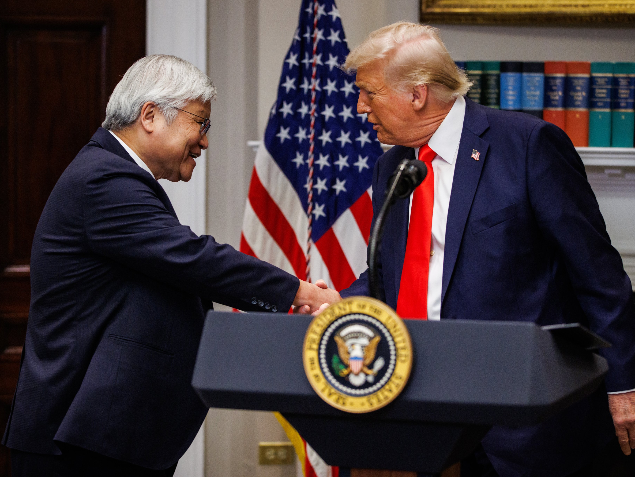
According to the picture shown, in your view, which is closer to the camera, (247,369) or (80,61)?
(247,369)

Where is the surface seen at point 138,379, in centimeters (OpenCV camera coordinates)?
(-40, 32, 276)

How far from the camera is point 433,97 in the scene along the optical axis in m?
3.02

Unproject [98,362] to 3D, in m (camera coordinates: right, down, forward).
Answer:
(-0.48, 0.27, 2.73)

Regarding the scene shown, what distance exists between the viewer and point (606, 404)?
9.11 feet

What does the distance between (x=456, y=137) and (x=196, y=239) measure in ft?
2.17

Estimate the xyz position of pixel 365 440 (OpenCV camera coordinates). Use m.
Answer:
(0.06, 0.25, 1.50)

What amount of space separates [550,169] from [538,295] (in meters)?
0.27

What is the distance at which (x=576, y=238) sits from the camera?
2.57m

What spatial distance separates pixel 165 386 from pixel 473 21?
10.9 ft

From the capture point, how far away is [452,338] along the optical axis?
1379 mm

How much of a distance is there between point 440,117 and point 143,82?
78 cm

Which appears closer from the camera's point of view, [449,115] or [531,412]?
[531,412]

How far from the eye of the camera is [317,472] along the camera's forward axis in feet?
17.0

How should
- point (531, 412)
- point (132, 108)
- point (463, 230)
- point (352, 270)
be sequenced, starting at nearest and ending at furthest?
point (531, 412)
point (463, 230)
point (132, 108)
point (352, 270)

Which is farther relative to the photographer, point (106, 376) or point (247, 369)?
point (106, 376)

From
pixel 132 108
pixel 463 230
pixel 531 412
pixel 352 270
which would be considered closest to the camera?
pixel 531 412

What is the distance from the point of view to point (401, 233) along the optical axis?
9.74 feet

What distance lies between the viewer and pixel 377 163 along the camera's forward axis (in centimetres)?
351

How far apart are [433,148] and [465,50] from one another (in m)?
2.95

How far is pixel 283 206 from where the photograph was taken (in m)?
5.48

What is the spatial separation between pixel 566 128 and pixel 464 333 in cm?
421

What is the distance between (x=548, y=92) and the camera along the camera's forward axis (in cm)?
541
